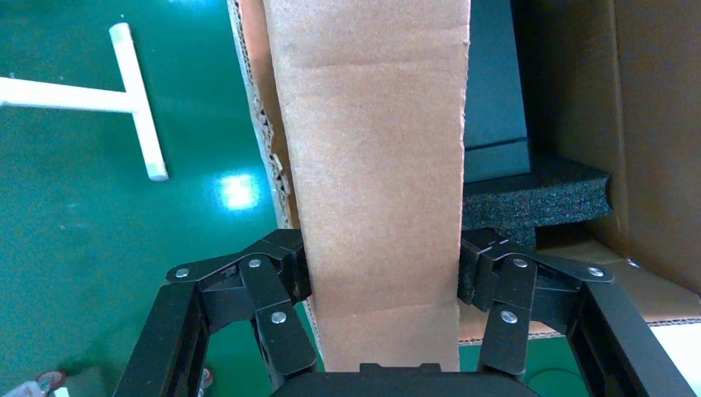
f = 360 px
I'd like to know which is nearer the camera: the spot at pixel 514,344 or the spot at pixel 375,239.
A) the spot at pixel 375,239
B) the spot at pixel 514,344
-> B
What distance separates the spot at pixel 522,152 from the camera?
A) 27 cm
B) 17 cm
C) 43 cm
D) 11 cm
-> C
What's the length of the vector from the spot at pixel 489,173 to the small cardboard box at pixel 377,182?
A) 14 cm
B) 22 cm
C) 37 cm
-> C
What's the depth to the small cardboard box at pixel 377,182?
A) 12 cm
B) 1 cm
C) 5 cm
D) 2 cm
-> A
